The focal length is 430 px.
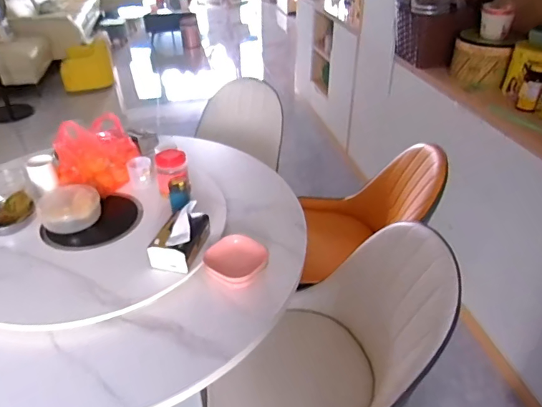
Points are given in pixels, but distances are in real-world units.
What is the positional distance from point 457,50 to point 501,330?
1265 millimetres

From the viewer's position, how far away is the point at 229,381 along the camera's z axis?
1203mm

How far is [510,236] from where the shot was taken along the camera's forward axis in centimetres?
171.6

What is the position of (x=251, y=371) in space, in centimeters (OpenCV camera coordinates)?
(-5.6, 48.5, 124.3)

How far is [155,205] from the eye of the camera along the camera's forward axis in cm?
130.3

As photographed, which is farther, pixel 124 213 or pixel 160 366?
pixel 124 213

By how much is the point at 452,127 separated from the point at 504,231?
0.513 m

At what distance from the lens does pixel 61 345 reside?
0.916 m

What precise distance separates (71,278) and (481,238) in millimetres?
1646

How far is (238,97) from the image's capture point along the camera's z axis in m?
2.011

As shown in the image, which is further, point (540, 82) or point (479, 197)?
point (479, 197)

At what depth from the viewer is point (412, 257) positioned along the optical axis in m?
1.128

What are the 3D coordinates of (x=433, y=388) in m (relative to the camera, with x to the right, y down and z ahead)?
(0.639, 0.727, 1.692)

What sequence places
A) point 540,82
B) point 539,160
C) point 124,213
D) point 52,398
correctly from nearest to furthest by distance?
1. point 52,398
2. point 124,213
3. point 539,160
4. point 540,82

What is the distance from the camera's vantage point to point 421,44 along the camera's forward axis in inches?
82.96

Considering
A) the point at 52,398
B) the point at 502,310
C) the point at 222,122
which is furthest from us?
the point at 222,122

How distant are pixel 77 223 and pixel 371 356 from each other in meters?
0.929

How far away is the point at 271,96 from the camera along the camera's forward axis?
6.475ft

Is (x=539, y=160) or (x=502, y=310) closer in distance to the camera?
(x=539, y=160)

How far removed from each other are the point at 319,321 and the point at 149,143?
2.869 ft

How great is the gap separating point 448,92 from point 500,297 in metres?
0.939

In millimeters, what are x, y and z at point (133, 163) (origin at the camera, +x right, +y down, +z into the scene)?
(-439, -127, 1373)

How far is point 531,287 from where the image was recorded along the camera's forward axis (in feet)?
5.348
